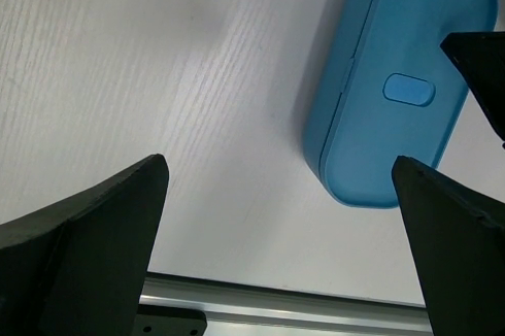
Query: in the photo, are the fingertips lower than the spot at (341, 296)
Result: no
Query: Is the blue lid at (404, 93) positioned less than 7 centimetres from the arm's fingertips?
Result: no
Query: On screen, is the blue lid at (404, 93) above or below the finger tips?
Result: above
